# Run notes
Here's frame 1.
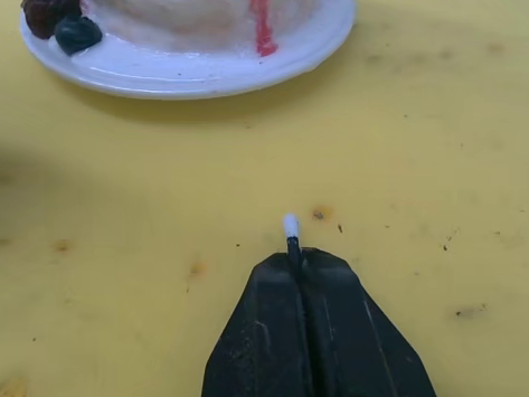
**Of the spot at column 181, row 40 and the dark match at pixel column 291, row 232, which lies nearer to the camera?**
The dark match at pixel column 291, row 232.

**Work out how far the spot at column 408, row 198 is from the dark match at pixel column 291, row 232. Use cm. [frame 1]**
3.4 cm.

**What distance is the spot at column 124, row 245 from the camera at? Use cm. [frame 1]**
10.7 cm.

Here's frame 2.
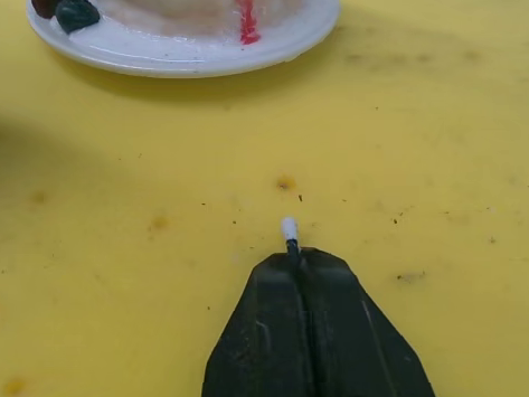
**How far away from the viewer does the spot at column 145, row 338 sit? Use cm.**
9.0 cm.

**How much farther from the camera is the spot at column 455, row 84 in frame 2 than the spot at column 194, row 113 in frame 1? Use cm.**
2.3 cm.

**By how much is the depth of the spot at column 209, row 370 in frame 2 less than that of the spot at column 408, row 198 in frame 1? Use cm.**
5.1 cm.

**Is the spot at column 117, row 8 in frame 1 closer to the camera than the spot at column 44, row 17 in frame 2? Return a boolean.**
True

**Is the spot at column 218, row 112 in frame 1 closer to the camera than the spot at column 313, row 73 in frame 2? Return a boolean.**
True

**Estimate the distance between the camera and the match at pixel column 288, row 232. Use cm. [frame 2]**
11.1 cm.

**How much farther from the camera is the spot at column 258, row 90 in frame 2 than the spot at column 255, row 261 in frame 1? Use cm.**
5.2 cm.

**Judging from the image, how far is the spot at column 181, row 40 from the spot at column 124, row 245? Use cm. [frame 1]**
6.8 cm.

